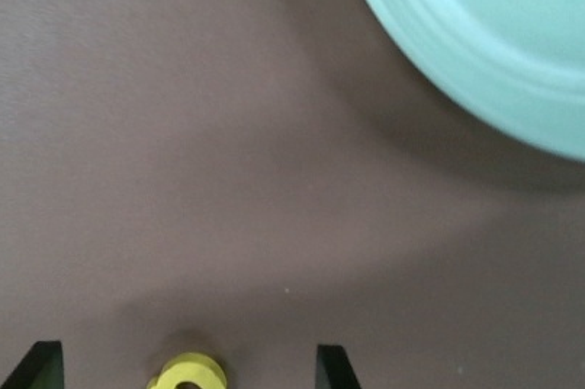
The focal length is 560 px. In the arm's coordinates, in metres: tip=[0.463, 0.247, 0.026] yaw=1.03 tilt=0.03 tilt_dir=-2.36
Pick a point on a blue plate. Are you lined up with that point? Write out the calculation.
Blue plate: pixel (563, 52)
Where the gripper would land: (201, 322)
Error right in the picture ≈ 0.117 m
Error up in the picture ≈ 0.091 m
Picture right, in the arm's axes = (cos(yaw), sin(yaw)) = (cos(1.03), sin(1.03)) = (0.515, 0.857)
Picture up, in the arm's axes = (-sin(yaw), cos(yaw)) = (-0.857, 0.515)
Move = error right × picture right + error up × picture up = 0.117 × (0.515, 0.857) + 0.091 × (-0.857, 0.515) = (-0.018, 0.147) m
New position = tip + move = (0.463, 0.247) + (-0.018, 0.147) = (0.445, 0.394) m
Length of the move = √((-0.018)² + 0.147²) = 0.148 m
Lined up (within 0.02 m)? 0.148 ≥ 0.02, so no
